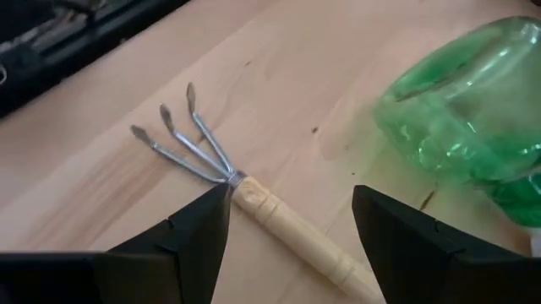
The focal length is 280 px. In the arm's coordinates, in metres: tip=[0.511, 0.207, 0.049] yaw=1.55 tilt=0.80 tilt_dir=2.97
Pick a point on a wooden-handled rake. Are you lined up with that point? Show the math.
Wooden-handled rake: at (279, 221)
Going straight down, the gripper lands at: (276, 218)
Offset right in the image ≈ 0.002 m
Offset up in the image ≈ -0.001 m
Image right, in the arm's axes = (cos(yaw), sin(yaw)) = (cos(1.55), sin(1.55)) = (0.021, 1.000)
Image up, in the arm's axes = (-sin(yaw), cos(yaw)) = (-1.000, 0.021)
Move = offset right × image right + offset up × image up = 0.002 × (0.021, 1.000) + (-0.001) × (-1.000, 0.021) = (0.001, 0.002) m
New position = tip + move = (0.511, 0.207) + (0.001, 0.002) = (0.512, 0.209) m
Length of the move = √(0.001² + 0.002²) = 0.002 m
Lined up (within 0.02 m)? 0.002 < 0.02, so yes
